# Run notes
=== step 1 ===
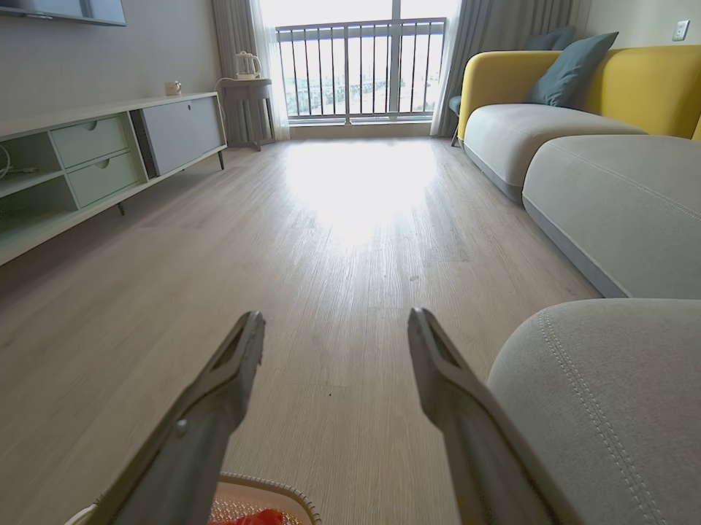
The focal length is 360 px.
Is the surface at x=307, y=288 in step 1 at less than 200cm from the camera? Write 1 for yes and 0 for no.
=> 1
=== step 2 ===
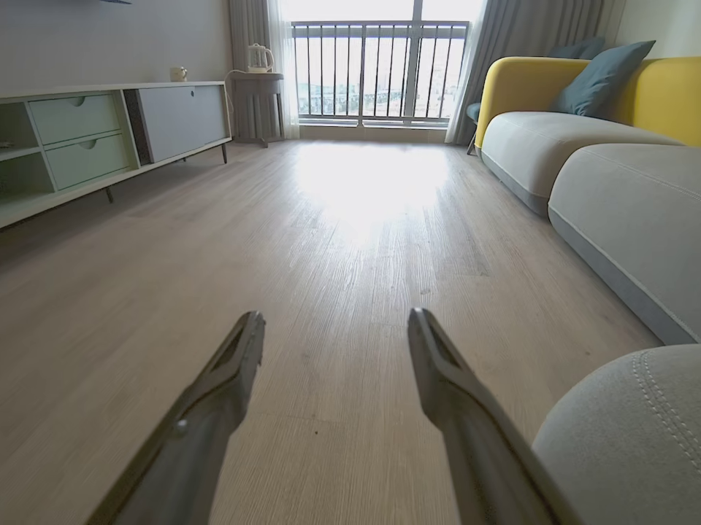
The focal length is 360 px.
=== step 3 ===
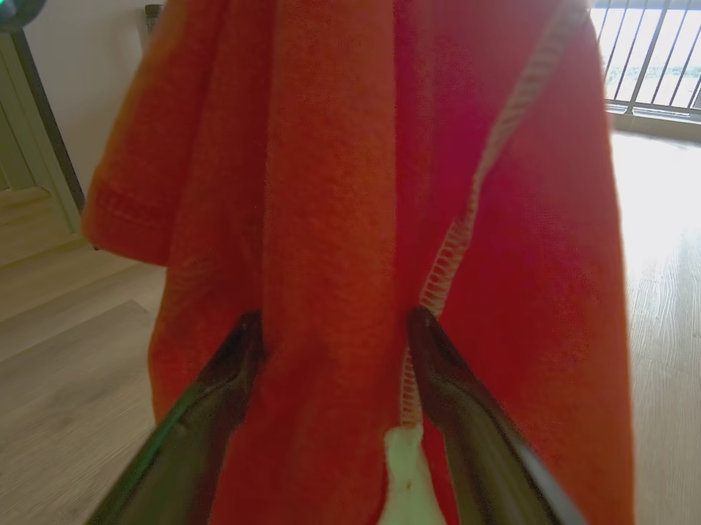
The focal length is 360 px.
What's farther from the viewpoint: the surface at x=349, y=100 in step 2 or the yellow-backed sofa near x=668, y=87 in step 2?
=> surface at x=349, y=100 in step 2
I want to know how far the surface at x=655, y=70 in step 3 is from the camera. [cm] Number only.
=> 276.6
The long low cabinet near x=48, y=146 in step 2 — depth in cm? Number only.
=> 111.3
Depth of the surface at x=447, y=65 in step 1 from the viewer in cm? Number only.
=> 309.0
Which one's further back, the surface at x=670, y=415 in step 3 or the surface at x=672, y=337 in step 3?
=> surface at x=672, y=337 in step 3
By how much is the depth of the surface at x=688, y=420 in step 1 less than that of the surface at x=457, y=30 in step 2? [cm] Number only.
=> 282.6
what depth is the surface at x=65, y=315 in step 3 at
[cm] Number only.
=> 90.0
